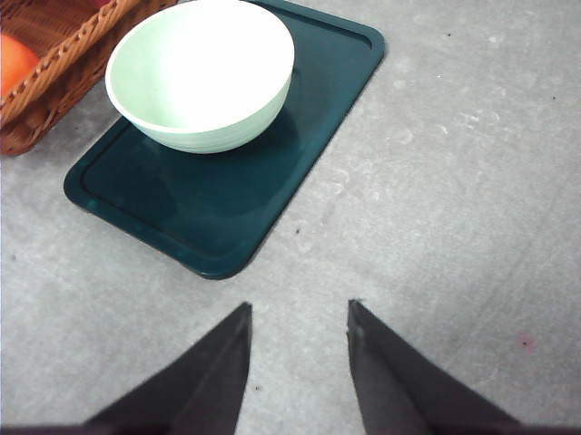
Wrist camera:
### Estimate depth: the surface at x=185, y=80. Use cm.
34.0

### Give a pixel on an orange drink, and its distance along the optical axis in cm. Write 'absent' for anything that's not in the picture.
absent

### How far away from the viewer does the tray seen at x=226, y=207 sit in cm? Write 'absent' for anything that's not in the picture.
30.1

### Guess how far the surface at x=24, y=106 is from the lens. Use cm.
28.5

